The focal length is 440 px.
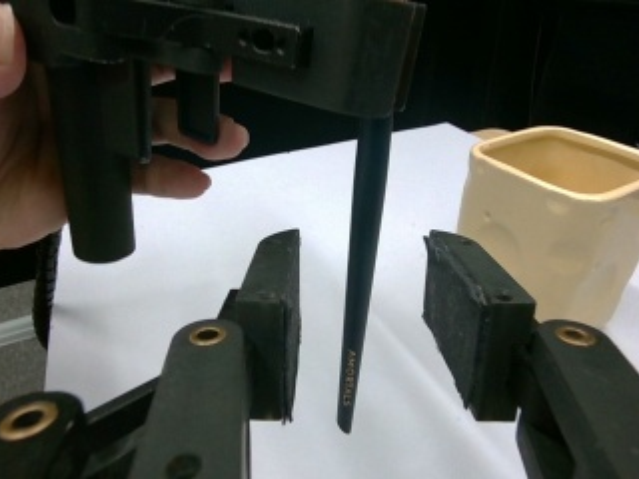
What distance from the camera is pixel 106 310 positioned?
0.303 metres

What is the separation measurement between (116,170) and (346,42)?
0.373ft

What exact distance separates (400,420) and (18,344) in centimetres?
135.0

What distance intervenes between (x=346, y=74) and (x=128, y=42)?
49 mm

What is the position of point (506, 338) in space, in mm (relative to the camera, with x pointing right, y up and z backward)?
(32, -17, -74)

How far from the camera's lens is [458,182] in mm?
457

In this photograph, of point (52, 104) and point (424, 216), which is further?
point (424, 216)

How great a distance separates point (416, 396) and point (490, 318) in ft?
0.579

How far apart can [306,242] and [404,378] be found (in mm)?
156

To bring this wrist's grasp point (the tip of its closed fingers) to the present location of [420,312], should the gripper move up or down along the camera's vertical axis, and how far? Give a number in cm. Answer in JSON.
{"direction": "down", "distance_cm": 4.2}

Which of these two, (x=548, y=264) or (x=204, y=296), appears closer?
(x=548, y=264)

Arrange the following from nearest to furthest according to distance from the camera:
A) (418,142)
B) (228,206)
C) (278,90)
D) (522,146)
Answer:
(278,90)
(522,146)
(228,206)
(418,142)

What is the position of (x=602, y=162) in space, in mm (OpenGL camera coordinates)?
(163, 44, -246)

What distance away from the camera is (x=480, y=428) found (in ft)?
0.706

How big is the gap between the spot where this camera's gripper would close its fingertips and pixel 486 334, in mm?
43

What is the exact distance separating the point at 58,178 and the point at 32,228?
2.3 cm

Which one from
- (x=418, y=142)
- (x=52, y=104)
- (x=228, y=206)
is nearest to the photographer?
(x=52, y=104)

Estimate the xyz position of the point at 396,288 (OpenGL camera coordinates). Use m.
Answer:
(0.055, -0.035, -0.311)

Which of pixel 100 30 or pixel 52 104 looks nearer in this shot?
pixel 100 30

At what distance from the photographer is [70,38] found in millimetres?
92

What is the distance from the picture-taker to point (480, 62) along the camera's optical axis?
49.67 inches

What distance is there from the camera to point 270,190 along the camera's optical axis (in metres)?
0.452

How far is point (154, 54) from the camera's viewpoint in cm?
9.8

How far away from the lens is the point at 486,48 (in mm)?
1243

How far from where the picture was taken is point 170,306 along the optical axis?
304mm

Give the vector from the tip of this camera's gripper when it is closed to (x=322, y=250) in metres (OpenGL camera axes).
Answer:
(-0.008, -0.003, -0.244)

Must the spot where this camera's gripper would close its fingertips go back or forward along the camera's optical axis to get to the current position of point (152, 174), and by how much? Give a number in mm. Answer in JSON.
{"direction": "forward", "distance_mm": 58}
